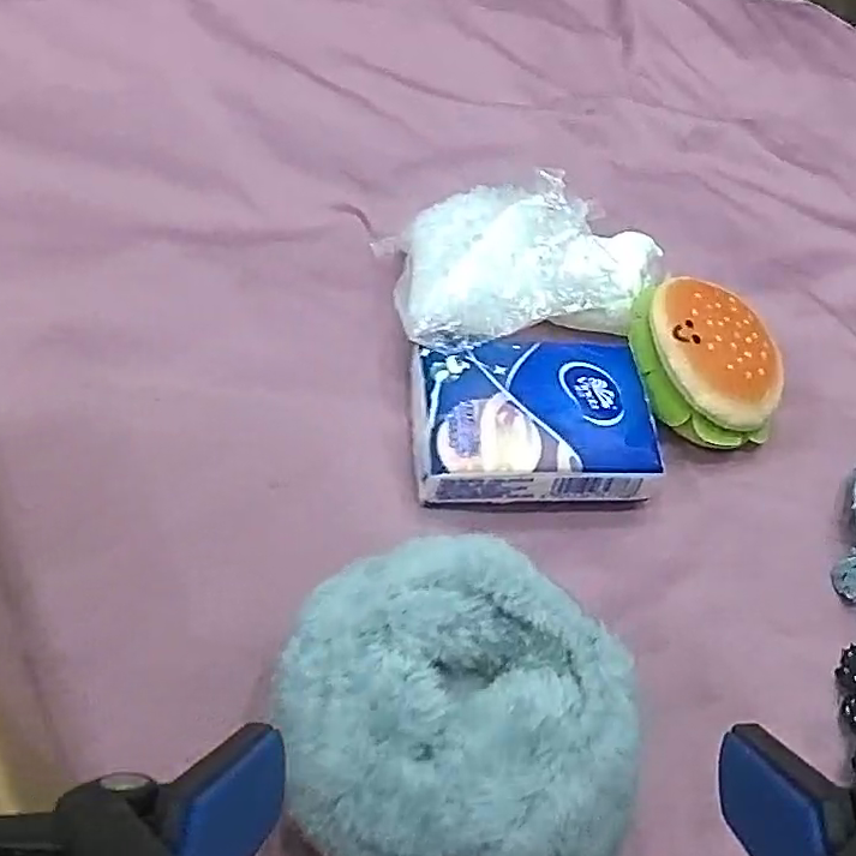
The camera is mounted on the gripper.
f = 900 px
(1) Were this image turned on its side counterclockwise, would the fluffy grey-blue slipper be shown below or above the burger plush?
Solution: below
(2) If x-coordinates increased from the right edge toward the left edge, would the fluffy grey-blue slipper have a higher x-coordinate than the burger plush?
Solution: yes
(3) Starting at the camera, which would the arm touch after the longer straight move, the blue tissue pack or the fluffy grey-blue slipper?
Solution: the blue tissue pack
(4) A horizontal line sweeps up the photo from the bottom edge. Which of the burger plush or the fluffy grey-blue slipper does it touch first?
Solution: the fluffy grey-blue slipper
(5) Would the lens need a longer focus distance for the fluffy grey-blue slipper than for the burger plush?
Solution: no
